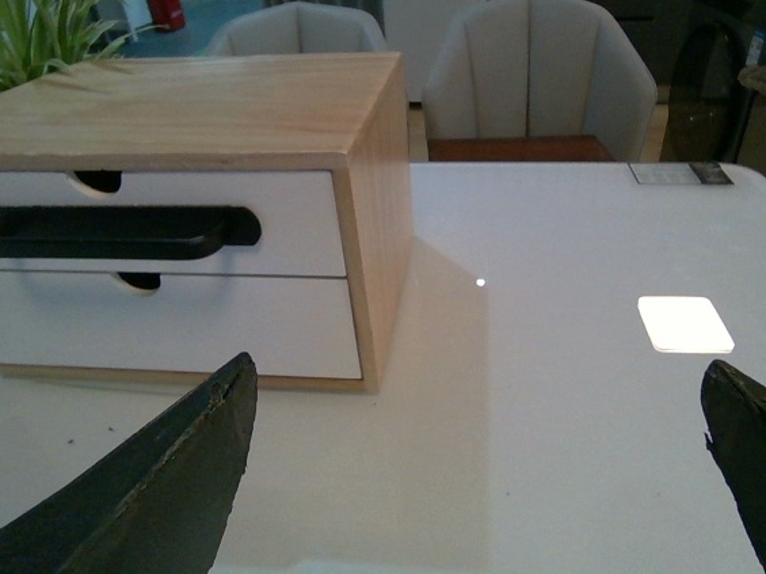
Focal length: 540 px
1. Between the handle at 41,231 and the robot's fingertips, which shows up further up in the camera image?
the handle at 41,231
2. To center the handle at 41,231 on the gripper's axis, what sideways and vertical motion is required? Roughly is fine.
27 cm to the left; 9 cm down
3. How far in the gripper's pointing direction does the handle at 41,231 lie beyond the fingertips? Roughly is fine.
around 24 cm
